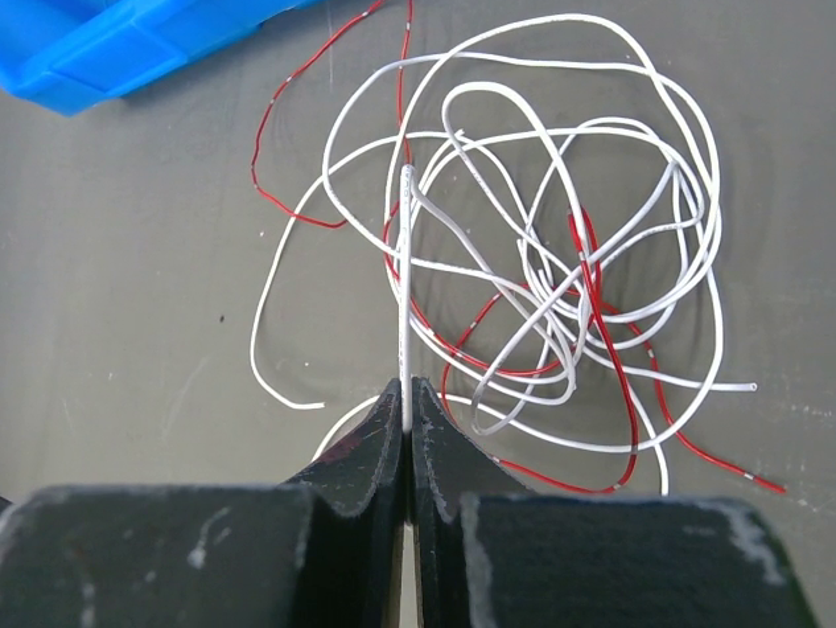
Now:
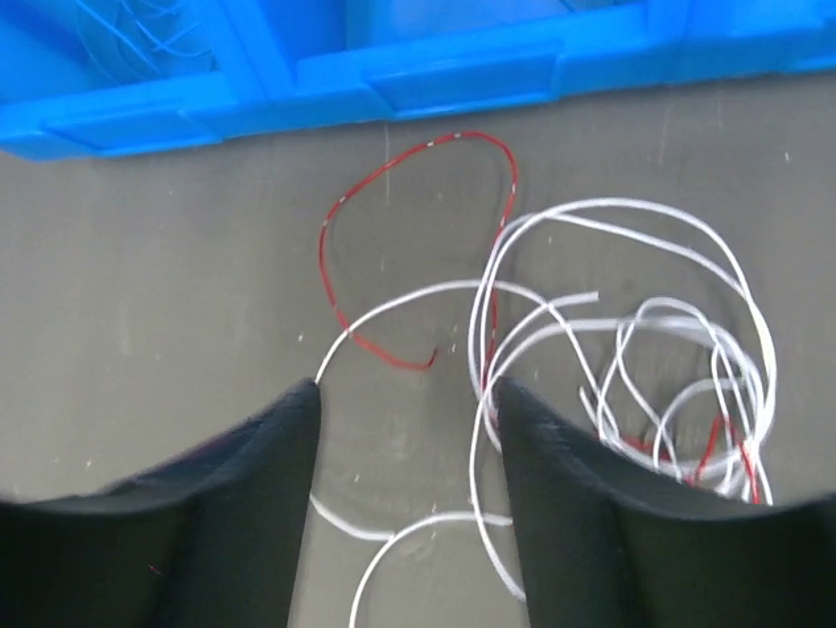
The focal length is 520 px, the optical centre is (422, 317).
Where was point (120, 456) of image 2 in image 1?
[129, 365]
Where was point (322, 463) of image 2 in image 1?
[276, 350]
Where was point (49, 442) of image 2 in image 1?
[83, 359]
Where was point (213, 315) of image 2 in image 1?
[194, 225]
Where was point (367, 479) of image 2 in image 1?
[313, 361]
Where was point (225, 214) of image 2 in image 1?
[204, 134]
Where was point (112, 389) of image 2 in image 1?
[125, 306]
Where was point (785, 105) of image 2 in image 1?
out of view
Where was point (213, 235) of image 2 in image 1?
[195, 155]
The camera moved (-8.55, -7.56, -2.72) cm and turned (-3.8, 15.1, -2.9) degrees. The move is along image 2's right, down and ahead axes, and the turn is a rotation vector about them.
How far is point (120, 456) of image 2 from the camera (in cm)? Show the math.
Match in image 1: (129, 365)
Lens distortion: small
Corrected for the turn = (129, 365) rotated by (3.8, -15.1, 2.9) degrees = (-89, 315)
Disparity in x = -89 - 120 = -209 px
Pixels from centre = -89 - 422 = -511 px
Depth = (focal length * move right - pixels from centre * move ahead) / disparity = (520 * (-8.55) - (-511) * (-2.72)) / (-209) = (-4446 - 1389.92) / (-209) = -5835.92 / (-209) = 27.9 cm
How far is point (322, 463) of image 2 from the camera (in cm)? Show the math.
Match in image 1: (276, 350)
Lens distortion: small
Corrected for the turn = (276, 350) rotated by (3.8, -15.1, 2.9) degrees = (112, 305)
Disparity in x = 112 - 322 = -210 px
Pixels from centre = 112 - 422 = -310 px
Depth = (focal length * move right - pixels from centre * move ahead) / disparity = (520 * (-8.55) - (-310) * (-2.72)) / (-210) = (-4446 - 843.2) / (-210) = -5289.2 / (-210) = 25.2 cm
